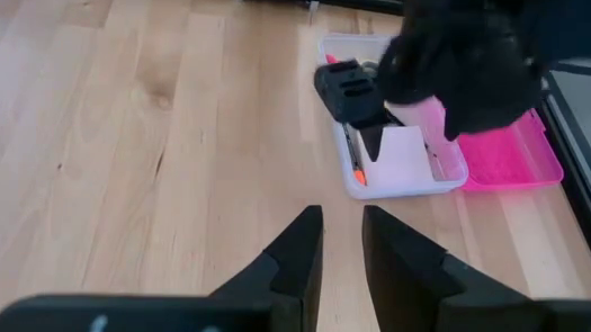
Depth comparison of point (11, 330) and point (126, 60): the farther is point (126, 60).
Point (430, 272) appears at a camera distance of 7 cm.
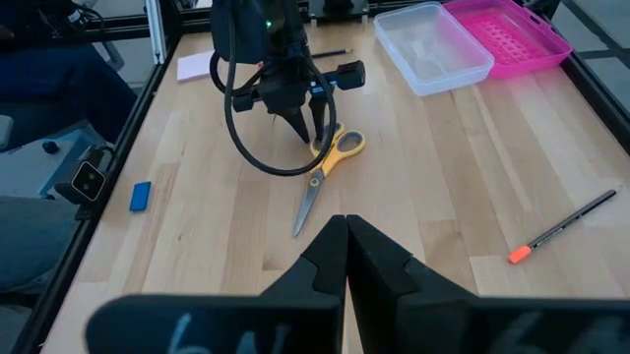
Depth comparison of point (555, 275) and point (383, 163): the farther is point (383, 163).
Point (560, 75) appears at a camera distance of 51 cm.
